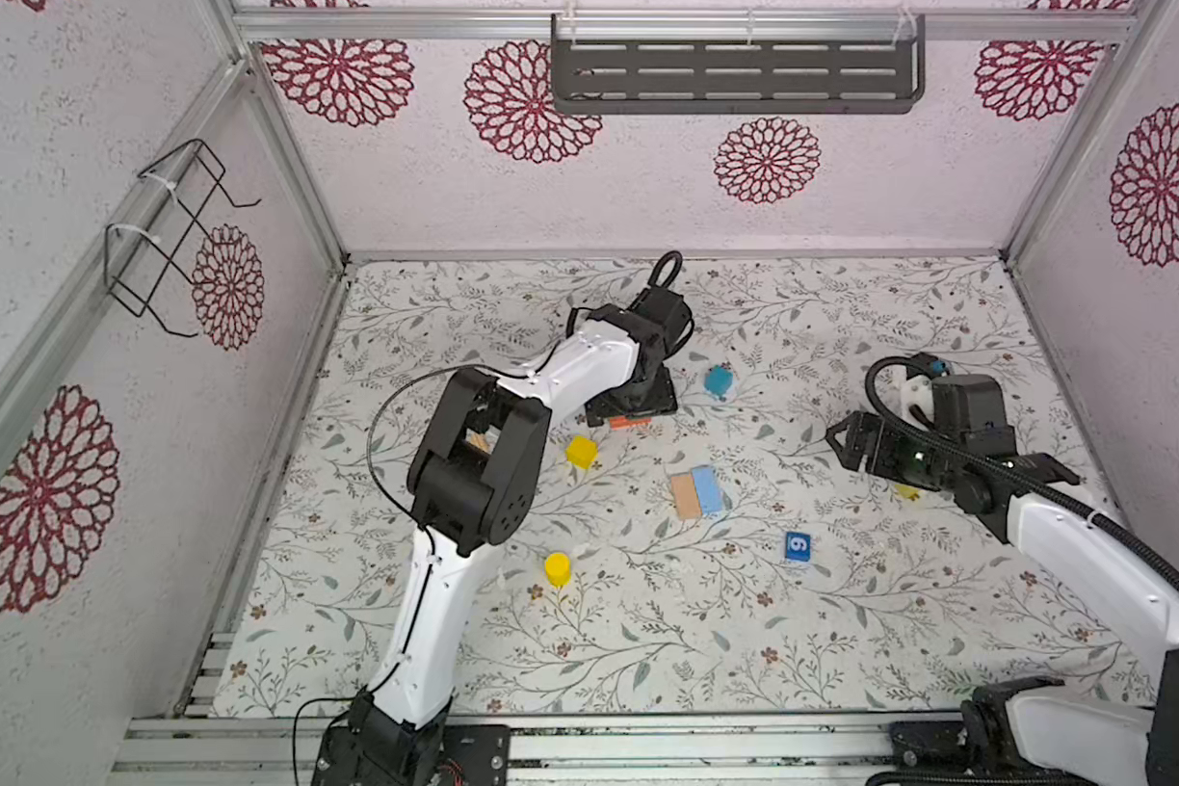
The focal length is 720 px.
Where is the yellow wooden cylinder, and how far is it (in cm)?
(557, 568), 86.8 cm
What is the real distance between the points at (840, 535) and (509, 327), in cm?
58.3
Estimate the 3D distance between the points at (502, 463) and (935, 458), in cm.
43.9
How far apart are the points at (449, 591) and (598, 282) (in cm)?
67.4
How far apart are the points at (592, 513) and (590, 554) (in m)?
0.054
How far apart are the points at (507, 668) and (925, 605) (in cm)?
50.2
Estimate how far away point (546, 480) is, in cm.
97.2
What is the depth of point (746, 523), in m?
0.932
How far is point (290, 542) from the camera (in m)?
0.914
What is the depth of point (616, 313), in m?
0.781
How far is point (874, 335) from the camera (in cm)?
113.6
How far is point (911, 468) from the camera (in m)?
0.761
